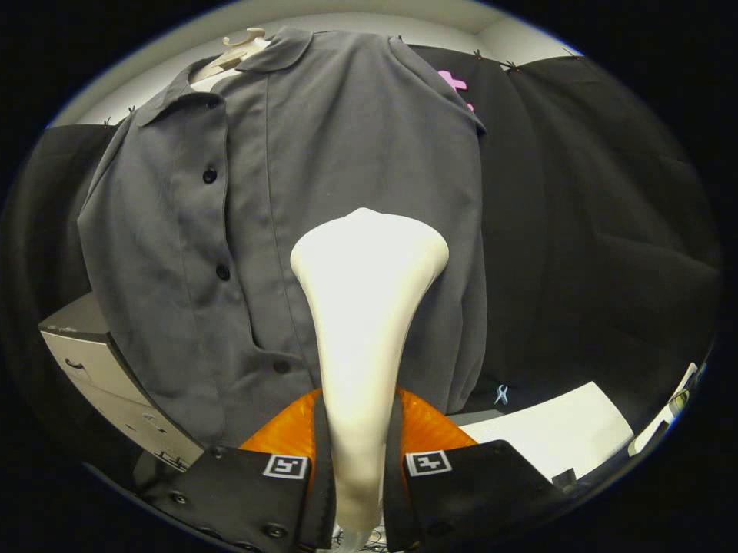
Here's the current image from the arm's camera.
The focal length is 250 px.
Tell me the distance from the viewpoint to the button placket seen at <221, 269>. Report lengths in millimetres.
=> About 195 millimetres
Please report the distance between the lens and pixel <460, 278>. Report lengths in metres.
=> About 0.200 metres
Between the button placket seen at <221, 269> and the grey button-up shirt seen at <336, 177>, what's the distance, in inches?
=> About 5.4 inches
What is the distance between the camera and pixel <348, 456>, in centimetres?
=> About 9.1 centimetres
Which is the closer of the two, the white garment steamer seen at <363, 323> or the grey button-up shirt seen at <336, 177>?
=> The white garment steamer
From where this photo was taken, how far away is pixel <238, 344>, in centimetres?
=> About 20.2 centimetres
